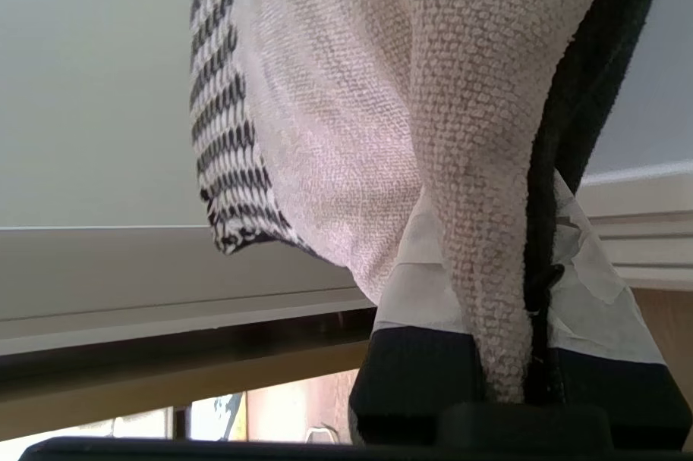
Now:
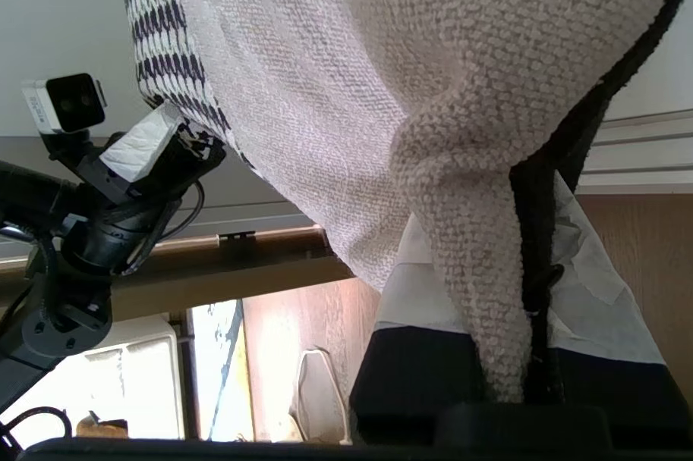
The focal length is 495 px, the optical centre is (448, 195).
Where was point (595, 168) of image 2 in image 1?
[630, 262]
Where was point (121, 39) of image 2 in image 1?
[182, 135]
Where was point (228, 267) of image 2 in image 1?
[257, 352]
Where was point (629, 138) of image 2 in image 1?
[665, 234]
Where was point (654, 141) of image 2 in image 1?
[691, 239]
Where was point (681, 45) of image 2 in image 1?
out of view
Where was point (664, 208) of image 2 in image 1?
out of view
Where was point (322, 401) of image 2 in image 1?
out of view
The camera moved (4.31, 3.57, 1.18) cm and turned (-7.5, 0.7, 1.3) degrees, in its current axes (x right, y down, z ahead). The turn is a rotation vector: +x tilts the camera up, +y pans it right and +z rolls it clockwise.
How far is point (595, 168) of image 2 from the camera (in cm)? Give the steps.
Match in image 1: (630, 262)
Lens distortion: small
Without the rotation = (630, 262) rotated by (7.5, -0.7, -1.3) degrees = (622, 193)
Parallax in x = 622 - 595 = 27 px
Pixels from centre = 622 - 448 = 174 px
Depth = (focal length × move right - pixels from centre × move ahead) / parallax = (495 × 4.31 - 174 × 1.18) / 27 = (2133.45 - 205.32) / 27 = 1928.13 / 27 = 71.4 cm
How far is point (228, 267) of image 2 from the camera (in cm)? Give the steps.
Match in image 1: (257, 352)
Lens distortion: small
Without the rotation = (257, 352) rotated by (7.5, -0.7, -1.3) degrees = (259, 288)
Parallax in x = 259 - 228 = 31 px
Pixels from centre = 259 - 448 = -189 px
Depth = (focal length × move right - pixels from centre × move ahead) / parallax = (495 × 4.31 - (-189) × 1.18) / 31 = (2133.45 - (-223.02)) / 31 = 2356.47 / 31 = 76.0 cm
